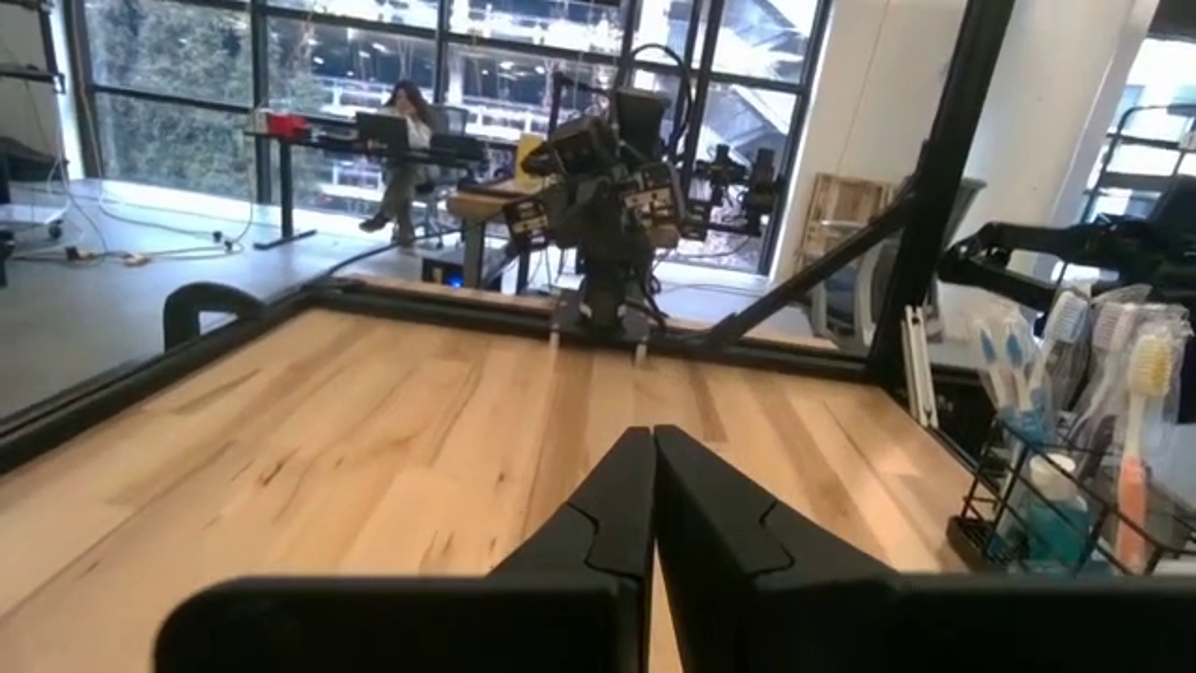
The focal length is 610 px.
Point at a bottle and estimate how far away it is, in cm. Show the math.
Position in the image: (1056, 524)
Edge pixels: (1025, 514), (1088, 514)
Apparent size = 1088 - 1025 = 63 px
Physical size ~ 3.7 cm
Depth = focal length * physical size / apparent size = 610 * 3.7 / 63 = 35.8 cm
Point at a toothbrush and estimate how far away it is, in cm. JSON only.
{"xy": [1152, 361], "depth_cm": 31.6}
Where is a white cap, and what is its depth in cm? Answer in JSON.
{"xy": [1053, 483], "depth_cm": 36.9}
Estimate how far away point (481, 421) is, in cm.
53.4
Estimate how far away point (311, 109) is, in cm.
448.9
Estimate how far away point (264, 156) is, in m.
4.54
